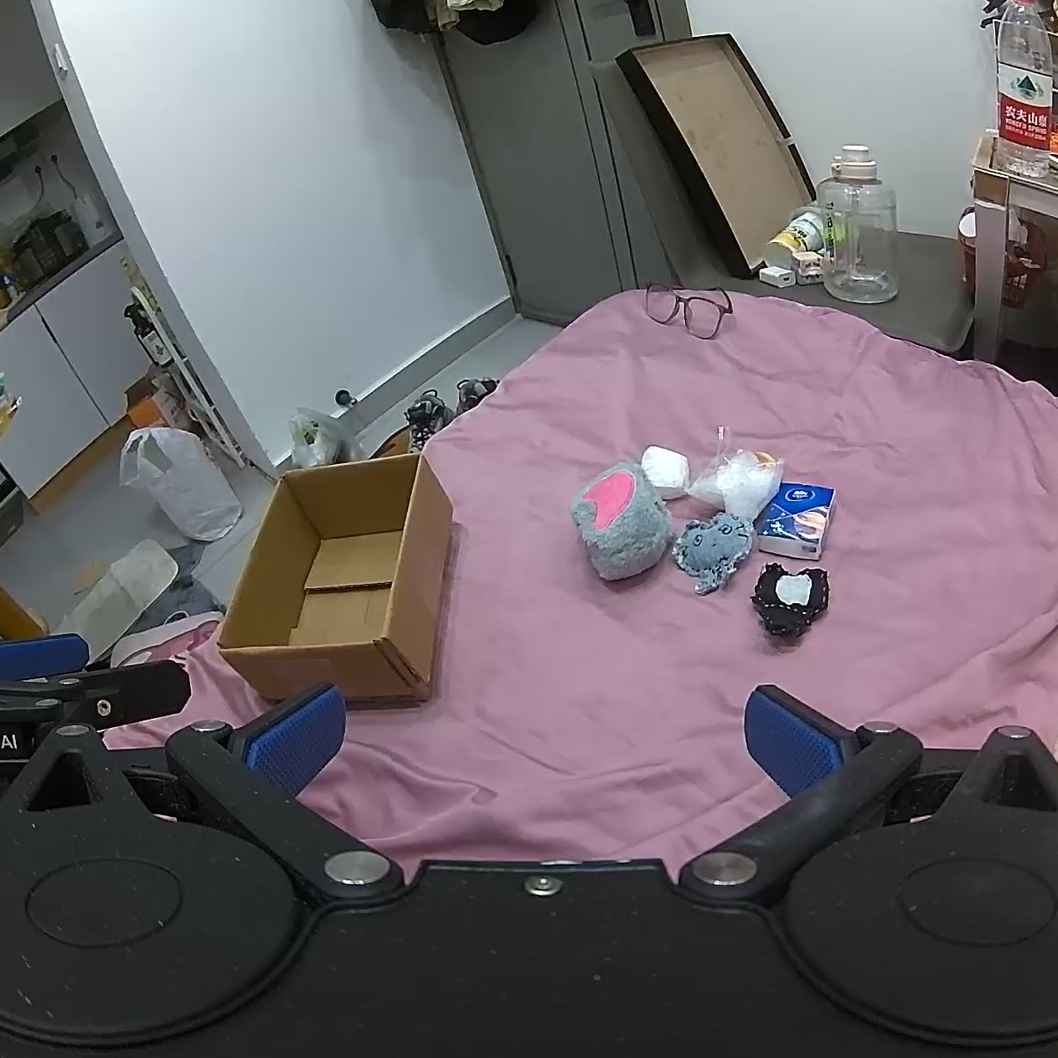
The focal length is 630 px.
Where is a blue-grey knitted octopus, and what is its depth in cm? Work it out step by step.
Pixel: (708, 549)
Edge pixels: (691, 574), (735, 516)
Span in pixels = √((735 - 691)² + (574 - 516)²) = 73 px
Physical span ≈ 5.9 cm
Distance = focal length × physical span / span in pixels = 630 × 5.9 / 73 = 50.9 cm
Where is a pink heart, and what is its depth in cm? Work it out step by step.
Pixel: (610, 493)
Edge pixels: (596, 510), (631, 474)
Span in pixels = √((631 - 596)² + (510 - 474)²) = 50 px
Physical span ≈ 4.1 cm
Distance = focal length × physical span / span in pixels = 630 × 4.1 / 50 = 51.7 cm
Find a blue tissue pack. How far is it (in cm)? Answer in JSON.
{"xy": [792, 527], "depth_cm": 47.3}
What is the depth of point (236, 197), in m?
1.185
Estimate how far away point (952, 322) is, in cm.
70.3
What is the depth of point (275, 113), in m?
1.143
